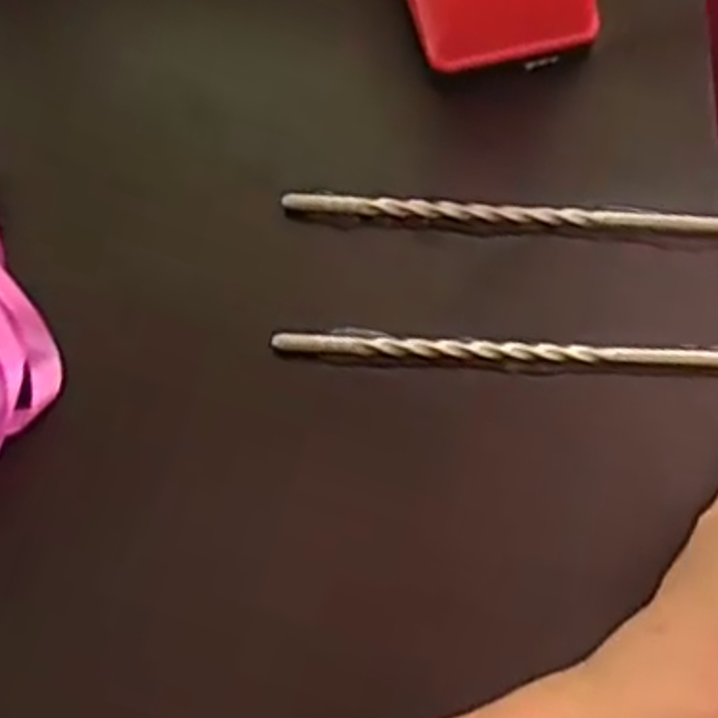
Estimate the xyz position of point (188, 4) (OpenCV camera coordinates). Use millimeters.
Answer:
(-83, -172, 555)

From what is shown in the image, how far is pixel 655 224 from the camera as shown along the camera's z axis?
372 mm

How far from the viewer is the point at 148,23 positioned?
0.55 meters

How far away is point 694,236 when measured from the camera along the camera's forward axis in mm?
371

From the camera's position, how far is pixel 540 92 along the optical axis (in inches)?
16.08

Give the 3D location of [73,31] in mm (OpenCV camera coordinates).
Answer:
(-137, -158, 554)

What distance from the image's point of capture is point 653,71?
0.40 m

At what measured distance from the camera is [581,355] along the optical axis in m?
0.35

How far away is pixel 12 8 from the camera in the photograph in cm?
54.6

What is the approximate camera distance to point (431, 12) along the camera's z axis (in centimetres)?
38.5

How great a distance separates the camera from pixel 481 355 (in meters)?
0.36
